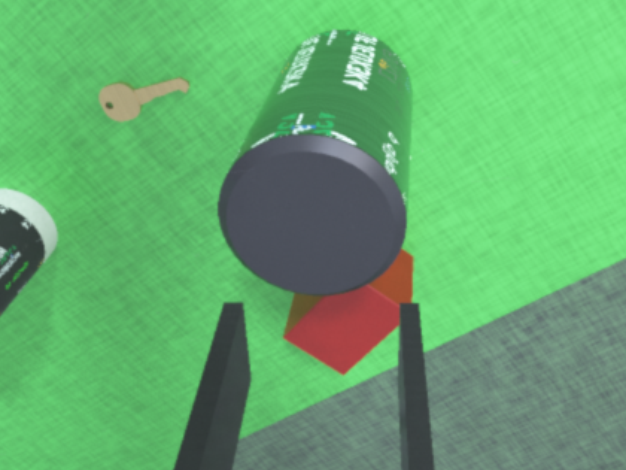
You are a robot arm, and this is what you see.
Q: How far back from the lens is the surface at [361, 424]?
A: 1414mm
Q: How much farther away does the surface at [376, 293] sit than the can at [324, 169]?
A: 115mm
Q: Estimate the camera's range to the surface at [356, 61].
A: 283mm
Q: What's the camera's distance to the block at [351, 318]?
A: 351mm
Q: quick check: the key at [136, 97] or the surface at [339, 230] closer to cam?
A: the surface at [339, 230]
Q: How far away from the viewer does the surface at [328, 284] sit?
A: 250mm
